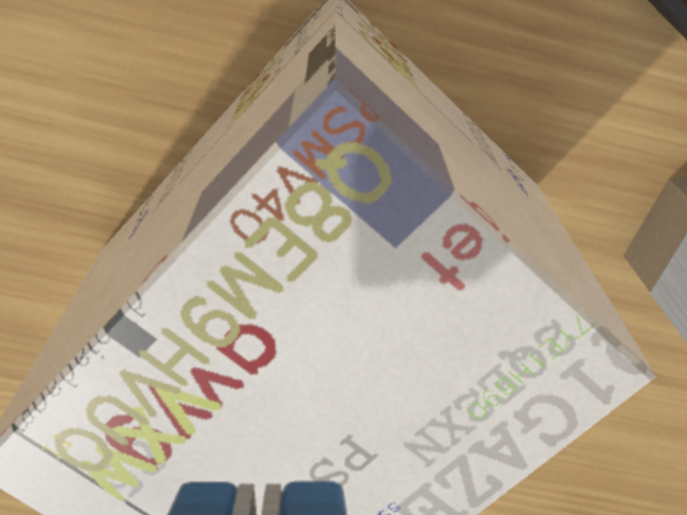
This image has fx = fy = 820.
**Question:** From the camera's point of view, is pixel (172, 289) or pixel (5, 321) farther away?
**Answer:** pixel (5, 321)

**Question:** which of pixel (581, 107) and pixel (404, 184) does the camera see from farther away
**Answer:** pixel (581, 107)

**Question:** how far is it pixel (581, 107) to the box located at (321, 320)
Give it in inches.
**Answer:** 3.4

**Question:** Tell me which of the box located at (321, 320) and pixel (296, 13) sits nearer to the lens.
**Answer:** box located at (321, 320)

